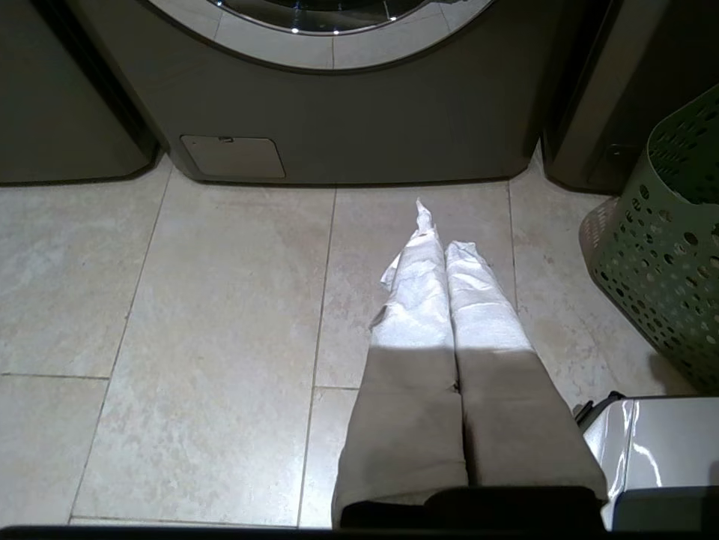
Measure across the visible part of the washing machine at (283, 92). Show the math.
True size ≈ 64.3 cm
Edge pixels: (126, 92), (553, 92)
Size in pixels = 553 - 126 = 427 px
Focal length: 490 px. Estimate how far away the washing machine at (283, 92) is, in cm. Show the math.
Depth = focal length · true size / size in pixels = 490 · 64.3 / 427 = 73.8 cm
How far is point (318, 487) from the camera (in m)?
0.717
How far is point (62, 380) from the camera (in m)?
0.785
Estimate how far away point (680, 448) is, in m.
0.503
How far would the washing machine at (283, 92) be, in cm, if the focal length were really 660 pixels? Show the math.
Depth = focal length · true size / size in pixels = 660 · 64.3 / 427 = 99.4 cm
